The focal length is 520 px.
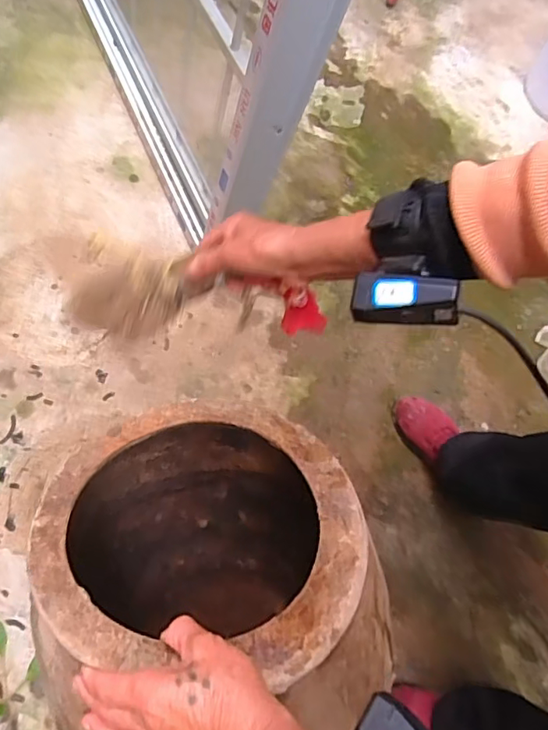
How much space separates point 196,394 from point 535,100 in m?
1.107

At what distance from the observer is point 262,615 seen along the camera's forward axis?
2.795 ft

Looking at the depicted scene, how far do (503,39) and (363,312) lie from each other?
4.685 ft

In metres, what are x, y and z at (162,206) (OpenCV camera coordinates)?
(-0.249, -0.354, 1.068)

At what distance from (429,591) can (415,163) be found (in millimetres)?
910

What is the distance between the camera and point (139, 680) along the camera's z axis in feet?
1.153

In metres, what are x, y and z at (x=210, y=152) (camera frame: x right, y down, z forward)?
(-0.155, -0.510, 1.156)

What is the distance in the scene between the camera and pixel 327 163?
1.191 metres

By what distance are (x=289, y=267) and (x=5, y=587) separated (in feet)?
2.386

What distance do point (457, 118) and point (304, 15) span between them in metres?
0.906

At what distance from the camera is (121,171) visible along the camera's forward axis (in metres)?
1.068

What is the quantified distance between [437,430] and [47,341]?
0.728m

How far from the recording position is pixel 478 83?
1339 mm

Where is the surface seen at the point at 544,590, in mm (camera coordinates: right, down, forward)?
(446, 367, 1038)

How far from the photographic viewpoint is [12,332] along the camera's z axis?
2.999 feet

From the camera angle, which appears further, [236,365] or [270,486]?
[236,365]

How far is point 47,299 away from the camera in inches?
37.22

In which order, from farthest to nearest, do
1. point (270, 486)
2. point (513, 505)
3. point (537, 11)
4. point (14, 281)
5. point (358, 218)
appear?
point (537, 11), point (14, 281), point (513, 505), point (270, 486), point (358, 218)

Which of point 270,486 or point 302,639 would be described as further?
point 270,486

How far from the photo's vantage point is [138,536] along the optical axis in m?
0.708

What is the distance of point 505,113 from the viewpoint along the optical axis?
131.8 centimetres

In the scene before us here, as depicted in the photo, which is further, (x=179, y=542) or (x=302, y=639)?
(x=179, y=542)

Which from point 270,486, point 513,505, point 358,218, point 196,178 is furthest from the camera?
point 196,178
